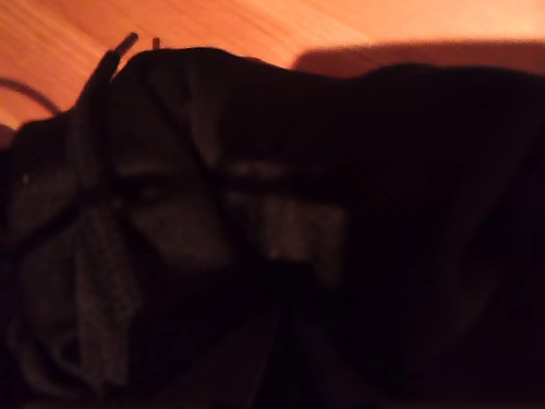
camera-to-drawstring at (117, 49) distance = 17.4 cm.
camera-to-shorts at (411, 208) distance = 12.6 cm.
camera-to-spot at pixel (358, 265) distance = 12.7 cm.
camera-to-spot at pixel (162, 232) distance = 14.0 cm.
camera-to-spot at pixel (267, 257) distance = 13.4 cm.
